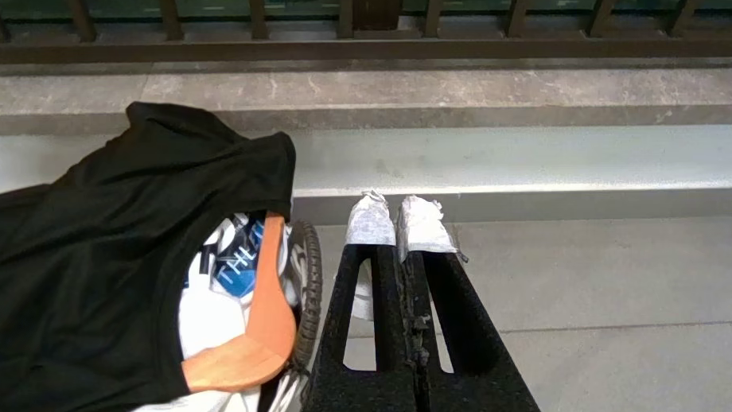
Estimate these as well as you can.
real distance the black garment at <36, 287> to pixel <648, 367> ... 83.2 centimetres.
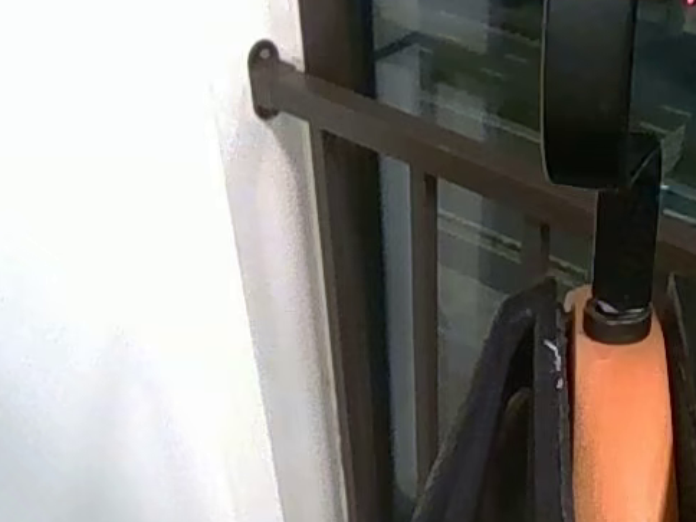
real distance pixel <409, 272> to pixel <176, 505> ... 46.3 centimetres.
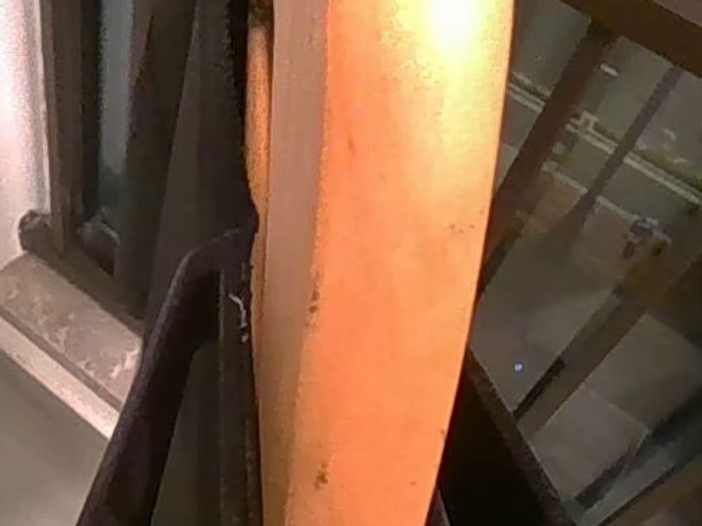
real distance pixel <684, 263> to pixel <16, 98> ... 81.5 centimetres.
